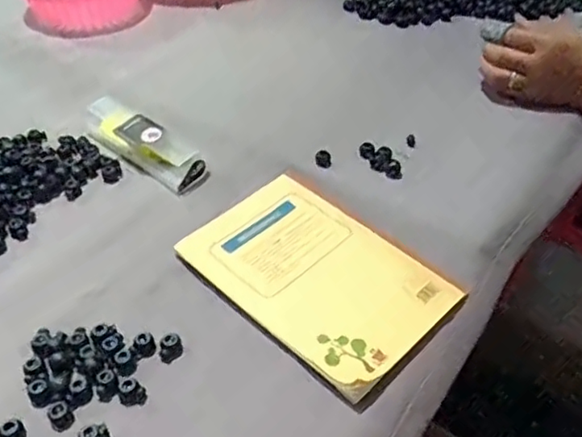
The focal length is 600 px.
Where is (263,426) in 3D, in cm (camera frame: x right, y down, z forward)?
(-1.9, 14.3, 41.4)

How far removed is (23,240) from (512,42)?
0.54 metres

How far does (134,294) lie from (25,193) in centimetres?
17.6

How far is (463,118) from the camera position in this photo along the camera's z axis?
2.551ft

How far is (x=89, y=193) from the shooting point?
587 millimetres

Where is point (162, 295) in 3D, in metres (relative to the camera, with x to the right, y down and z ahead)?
(-0.104, 0.062, 0.485)

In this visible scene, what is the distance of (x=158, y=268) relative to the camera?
50.7 centimetres

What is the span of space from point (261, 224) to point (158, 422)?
196 millimetres

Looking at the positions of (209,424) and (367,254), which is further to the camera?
(367,254)

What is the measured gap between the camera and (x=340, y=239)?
0.52 m

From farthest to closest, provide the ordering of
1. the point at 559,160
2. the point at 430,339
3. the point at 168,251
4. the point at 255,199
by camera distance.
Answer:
the point at 559,160, the point at 255,199, the point at 168,251, the point at 430,339

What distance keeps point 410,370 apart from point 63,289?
28.6cm

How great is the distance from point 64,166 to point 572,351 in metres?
0.76

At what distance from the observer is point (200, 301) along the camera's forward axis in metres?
0.48

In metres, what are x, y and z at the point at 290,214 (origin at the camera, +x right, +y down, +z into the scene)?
(0.000, -0.003, 0.548)

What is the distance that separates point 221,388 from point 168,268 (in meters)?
0.12

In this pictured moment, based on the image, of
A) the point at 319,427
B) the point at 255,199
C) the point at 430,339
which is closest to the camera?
the point at 319,427

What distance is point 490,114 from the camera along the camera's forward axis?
739 mm

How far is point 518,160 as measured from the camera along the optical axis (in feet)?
2.52

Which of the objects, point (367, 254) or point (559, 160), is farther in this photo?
point (559, 160)

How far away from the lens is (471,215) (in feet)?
1.76

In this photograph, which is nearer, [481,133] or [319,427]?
[319,427]

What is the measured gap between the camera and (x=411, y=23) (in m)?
0.84
